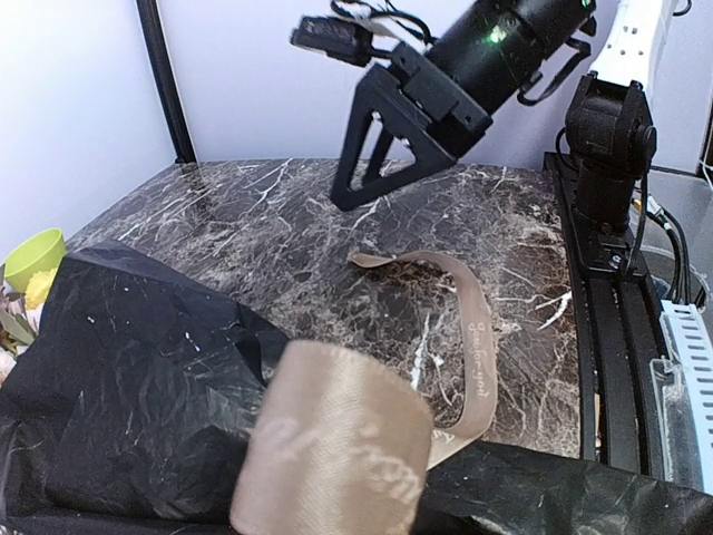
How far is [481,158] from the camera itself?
0.578 metres

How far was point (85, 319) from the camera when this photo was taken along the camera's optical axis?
16.4 cm

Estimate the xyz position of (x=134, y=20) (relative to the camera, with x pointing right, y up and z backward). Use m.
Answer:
(-0.435, 0.509, -0.584)

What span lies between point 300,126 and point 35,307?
533mm

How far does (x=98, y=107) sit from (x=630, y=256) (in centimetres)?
82.8

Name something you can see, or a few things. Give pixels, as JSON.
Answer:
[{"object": "ribbon", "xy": [335, 451]}]

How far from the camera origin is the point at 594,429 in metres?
0.188

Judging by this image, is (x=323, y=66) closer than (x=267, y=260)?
No

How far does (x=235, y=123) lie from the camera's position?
0.720 metres

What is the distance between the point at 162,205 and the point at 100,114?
0.257m

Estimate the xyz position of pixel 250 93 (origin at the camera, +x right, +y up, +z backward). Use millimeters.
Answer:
(-185, 336, -664)

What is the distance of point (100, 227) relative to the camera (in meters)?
0.529

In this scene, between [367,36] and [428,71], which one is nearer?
[428,71]

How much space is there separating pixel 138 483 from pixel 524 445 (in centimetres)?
20.5

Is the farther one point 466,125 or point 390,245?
point 390,245

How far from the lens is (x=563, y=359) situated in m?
0.235

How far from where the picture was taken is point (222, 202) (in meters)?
0.517

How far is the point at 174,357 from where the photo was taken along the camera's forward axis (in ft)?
0.534
